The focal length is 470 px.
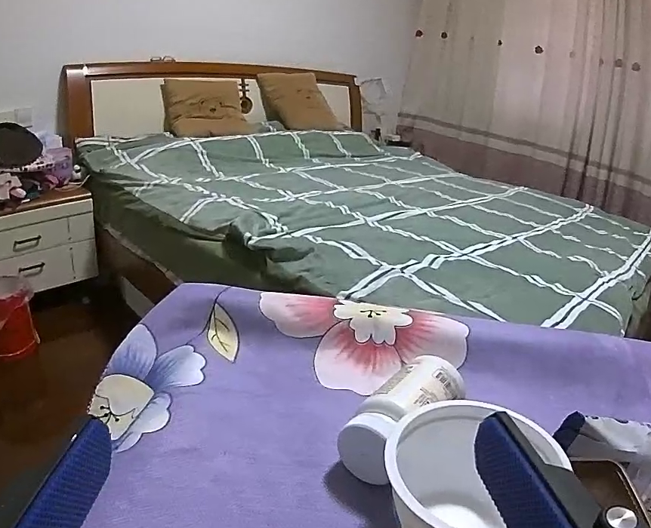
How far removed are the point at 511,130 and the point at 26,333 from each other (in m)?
3.042

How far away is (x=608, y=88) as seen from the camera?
94.93 inches

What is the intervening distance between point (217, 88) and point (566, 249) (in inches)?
70.52

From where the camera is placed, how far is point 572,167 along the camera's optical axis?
2700 millimetres

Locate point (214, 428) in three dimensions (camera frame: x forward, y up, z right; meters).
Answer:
(0.257, -0.097, -0.065)

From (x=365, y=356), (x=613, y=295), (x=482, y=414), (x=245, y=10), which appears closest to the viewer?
(x=482, y=414)

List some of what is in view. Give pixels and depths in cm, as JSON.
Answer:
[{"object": "green checked bed", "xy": [368, 222], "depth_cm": 134.1}, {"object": "small white bottle", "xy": [398, 410], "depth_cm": 23.6}, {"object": "nightstand", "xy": [28, 244], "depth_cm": 151.4}, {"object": "tub", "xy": [451, 501], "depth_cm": 22.7}, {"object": "red bucket", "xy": [5, 312], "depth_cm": 133.2}]

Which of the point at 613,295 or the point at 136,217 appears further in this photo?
the point at 136,217

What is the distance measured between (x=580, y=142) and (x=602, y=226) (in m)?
1.237

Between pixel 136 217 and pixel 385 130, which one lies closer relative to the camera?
pixel 136 217

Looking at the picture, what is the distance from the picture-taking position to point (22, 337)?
1400 mm

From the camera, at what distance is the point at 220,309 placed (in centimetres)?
36.8

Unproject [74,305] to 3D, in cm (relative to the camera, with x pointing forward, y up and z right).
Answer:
(178.0, -16.8, -107.1)

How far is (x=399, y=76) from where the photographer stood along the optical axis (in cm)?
334.6

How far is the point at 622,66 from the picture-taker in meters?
2.303

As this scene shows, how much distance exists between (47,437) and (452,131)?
311.1 centimetres

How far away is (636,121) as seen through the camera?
2.331 metres

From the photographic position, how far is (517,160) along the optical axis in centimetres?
294.6
